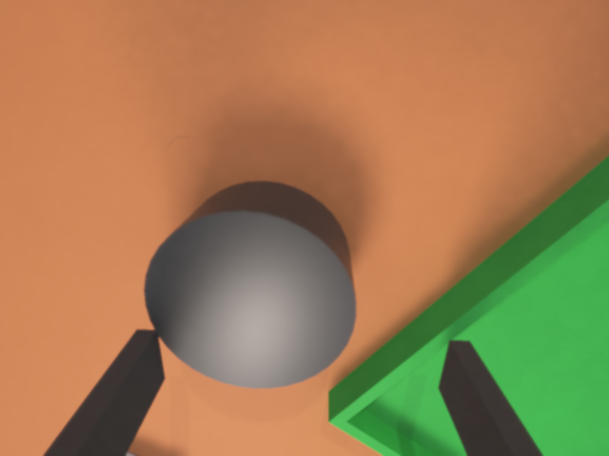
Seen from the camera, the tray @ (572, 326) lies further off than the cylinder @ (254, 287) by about 2.6 cm.
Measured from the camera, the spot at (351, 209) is 10.5 cm away.
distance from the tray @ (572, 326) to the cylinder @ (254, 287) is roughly 10.8 cm
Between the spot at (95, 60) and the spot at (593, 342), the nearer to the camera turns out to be the spot at (95, 60).
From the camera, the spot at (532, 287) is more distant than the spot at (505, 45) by 2.3 cm.
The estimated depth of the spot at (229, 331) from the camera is 9.3 cm.
